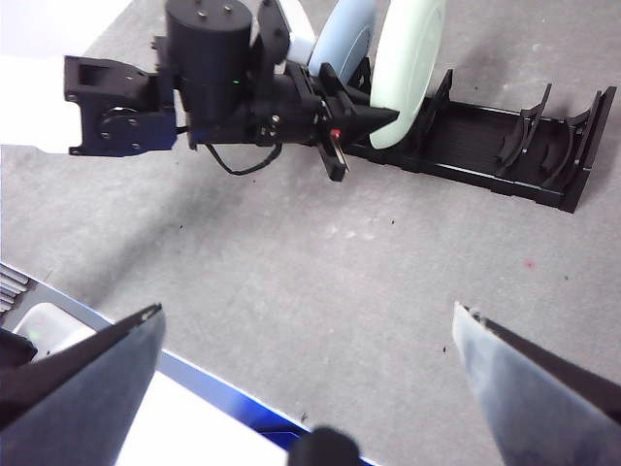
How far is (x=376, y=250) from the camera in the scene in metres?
0.531

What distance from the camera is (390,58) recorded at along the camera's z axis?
0.407 metres

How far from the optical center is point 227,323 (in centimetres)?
53.3

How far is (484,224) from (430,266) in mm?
82

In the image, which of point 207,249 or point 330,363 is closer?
point 330,363

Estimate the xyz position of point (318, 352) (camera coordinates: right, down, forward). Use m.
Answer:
(0.000, 0.135, 0.488)

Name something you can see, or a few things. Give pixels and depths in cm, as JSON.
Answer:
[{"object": "rack", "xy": [525, 165], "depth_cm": 52.7}]

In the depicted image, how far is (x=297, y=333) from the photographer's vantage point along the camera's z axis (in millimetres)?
505

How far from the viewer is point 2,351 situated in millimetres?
540

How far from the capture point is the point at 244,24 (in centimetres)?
33.0

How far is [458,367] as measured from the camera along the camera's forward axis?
446 millimetres

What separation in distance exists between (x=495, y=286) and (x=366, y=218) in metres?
0.172

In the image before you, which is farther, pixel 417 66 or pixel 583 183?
pixel 583 183

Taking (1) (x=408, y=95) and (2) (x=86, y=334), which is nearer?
(1) (x=408, y=95)

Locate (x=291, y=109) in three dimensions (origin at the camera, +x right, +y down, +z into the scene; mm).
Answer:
(-24, -111, 395)

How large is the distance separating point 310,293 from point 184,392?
0.600 feet

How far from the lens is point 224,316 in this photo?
53.8 centimetres
